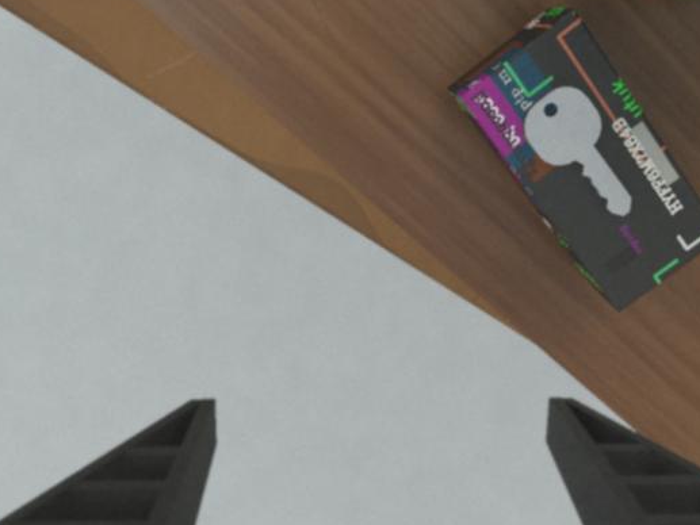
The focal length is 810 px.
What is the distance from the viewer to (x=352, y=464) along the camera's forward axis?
98.2 centimetres

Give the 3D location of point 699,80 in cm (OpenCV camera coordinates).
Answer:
(11.1, -5.8, 25.2)

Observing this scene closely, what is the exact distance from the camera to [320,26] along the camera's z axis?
24.3 centimetres

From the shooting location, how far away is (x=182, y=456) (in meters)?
0.09

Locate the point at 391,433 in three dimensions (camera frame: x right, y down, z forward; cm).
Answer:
(5.0, 20.4, 97.2)

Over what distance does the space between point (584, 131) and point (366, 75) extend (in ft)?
0.22

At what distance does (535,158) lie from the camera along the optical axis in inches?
9.06

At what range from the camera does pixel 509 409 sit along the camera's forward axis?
0.97m

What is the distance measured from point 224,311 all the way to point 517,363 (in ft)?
1.14

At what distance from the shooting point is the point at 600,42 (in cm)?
24.8

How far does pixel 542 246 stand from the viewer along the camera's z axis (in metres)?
0.27

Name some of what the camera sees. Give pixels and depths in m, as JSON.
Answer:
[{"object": "box", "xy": [622, 142], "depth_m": 0.230}, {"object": "key", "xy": [573, 141], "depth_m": 0.226}]

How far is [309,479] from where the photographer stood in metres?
0.99
